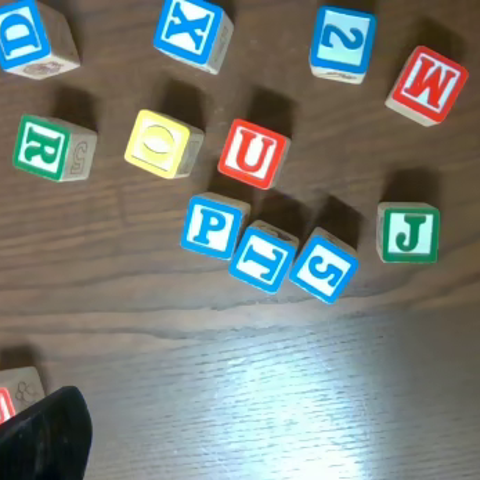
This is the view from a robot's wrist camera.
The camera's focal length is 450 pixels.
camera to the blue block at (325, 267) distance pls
Approximately 25.0 cm
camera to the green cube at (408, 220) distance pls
Approximately 24.2 cm
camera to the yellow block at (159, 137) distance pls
Approximately 24.2 cm
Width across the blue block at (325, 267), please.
Approximately 3.0 cm
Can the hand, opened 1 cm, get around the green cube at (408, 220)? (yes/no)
No
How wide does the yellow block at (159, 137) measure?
Approximately 3.1 cm
